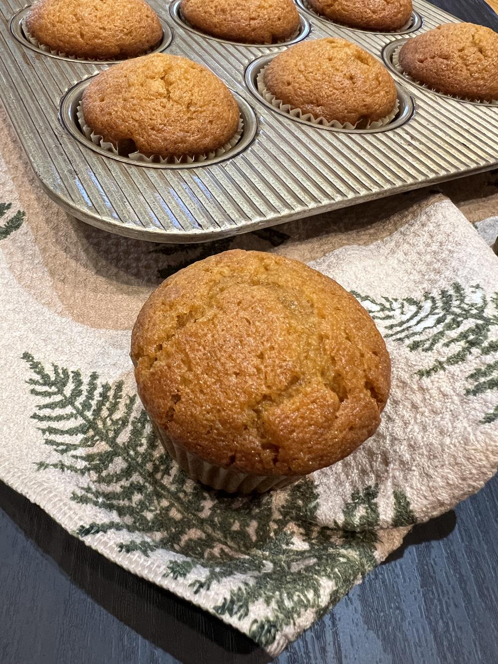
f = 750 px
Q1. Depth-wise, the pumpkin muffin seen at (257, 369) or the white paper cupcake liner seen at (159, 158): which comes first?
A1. The pumpkin muffin

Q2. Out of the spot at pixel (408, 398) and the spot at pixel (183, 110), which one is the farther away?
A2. The spot at pixel (183, 110)

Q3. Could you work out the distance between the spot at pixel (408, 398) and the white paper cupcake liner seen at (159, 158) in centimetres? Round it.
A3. 13 centimetres

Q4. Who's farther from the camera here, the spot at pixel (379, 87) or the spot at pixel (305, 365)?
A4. The spot at pixel (379, 87)

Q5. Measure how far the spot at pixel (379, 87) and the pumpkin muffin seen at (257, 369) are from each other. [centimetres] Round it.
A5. 16 centimetres

